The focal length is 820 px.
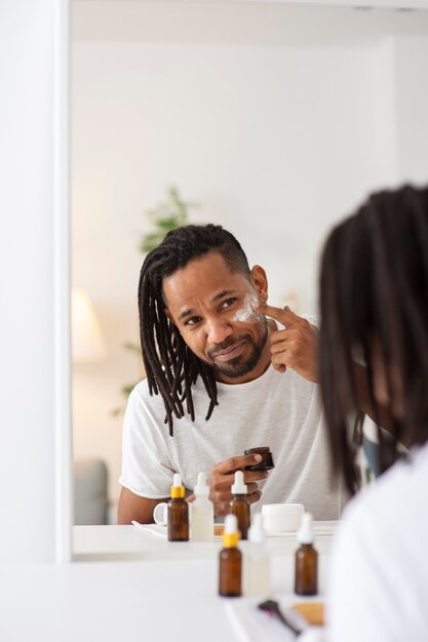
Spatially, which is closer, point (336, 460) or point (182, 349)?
point (336, 460)

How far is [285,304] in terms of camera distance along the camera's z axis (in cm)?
141

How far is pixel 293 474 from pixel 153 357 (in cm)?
31

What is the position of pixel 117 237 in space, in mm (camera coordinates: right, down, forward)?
(-166, -144, 1415)

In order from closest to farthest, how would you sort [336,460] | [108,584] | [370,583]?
[370,583], [336,460], [108,584]

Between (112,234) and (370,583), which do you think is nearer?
(370,583)

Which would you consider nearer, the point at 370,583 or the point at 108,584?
the point at 370,583

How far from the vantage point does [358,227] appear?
81 cm

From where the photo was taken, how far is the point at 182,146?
1.43 metres

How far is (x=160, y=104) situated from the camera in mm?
1417

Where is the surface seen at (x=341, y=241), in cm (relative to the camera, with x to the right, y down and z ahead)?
(12, -8, 81)

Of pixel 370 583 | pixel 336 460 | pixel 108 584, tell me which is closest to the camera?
pixel 370 583

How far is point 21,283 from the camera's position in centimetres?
136

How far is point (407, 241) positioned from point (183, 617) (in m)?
0.65

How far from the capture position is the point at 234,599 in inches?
45.9

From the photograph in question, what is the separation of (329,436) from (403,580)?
20cm

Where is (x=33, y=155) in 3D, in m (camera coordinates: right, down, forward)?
(-0.30, -0.28, 1.37)

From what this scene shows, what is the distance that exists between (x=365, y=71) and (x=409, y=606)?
100 cm

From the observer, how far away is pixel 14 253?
1.36 meters

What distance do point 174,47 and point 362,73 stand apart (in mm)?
325

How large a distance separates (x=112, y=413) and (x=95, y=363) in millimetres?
98

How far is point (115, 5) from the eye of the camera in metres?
1.38

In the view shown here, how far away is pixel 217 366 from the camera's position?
141 centimetres
